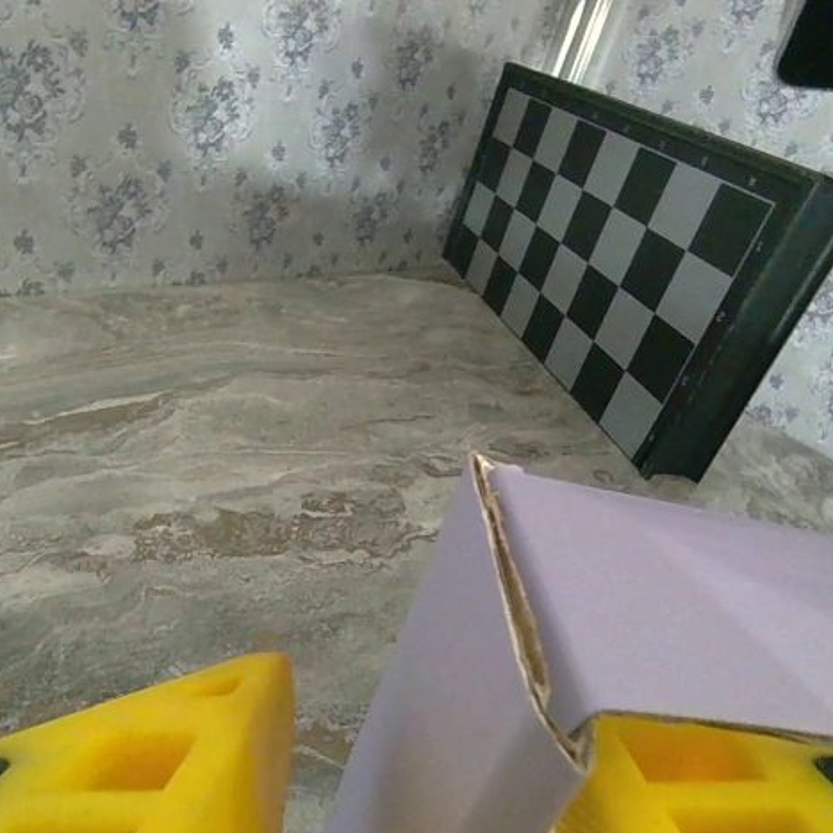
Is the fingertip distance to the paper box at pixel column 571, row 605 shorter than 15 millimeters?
no
